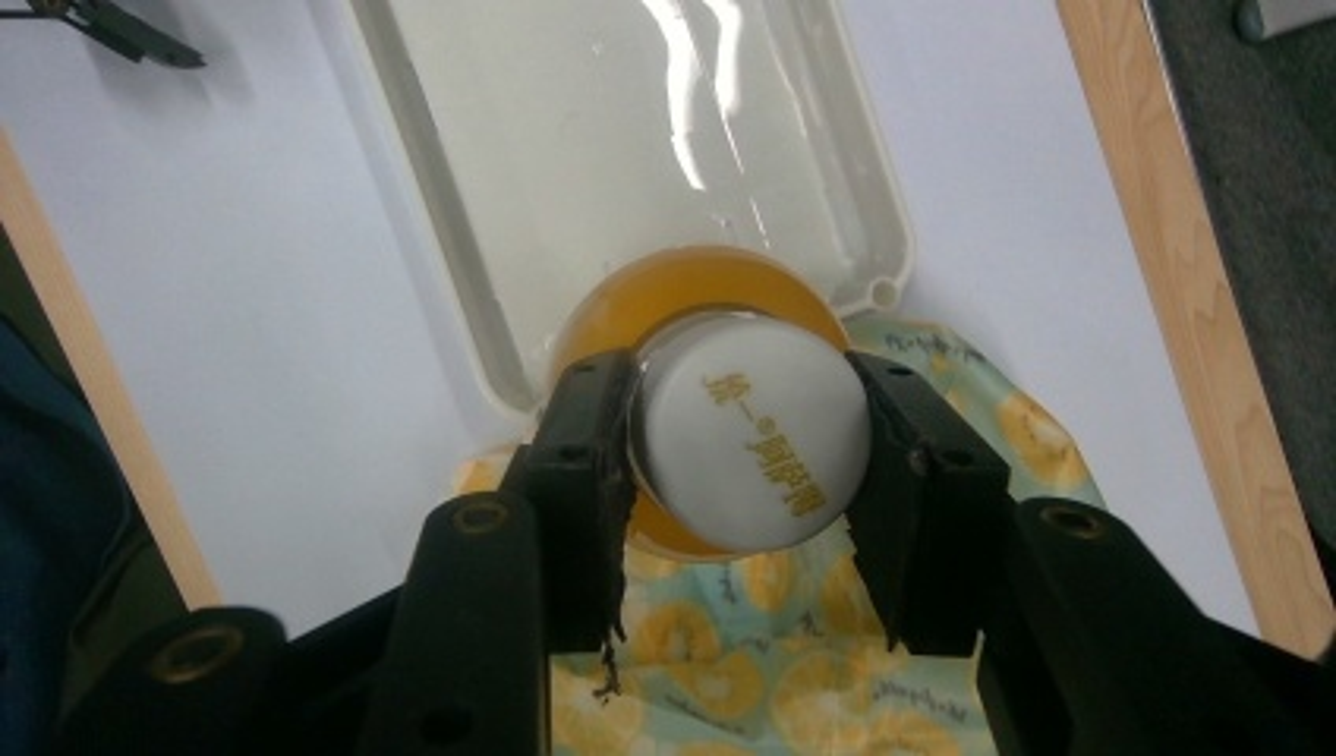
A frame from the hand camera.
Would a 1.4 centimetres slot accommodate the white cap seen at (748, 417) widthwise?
No
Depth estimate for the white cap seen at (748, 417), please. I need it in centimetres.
9.2 centimetres
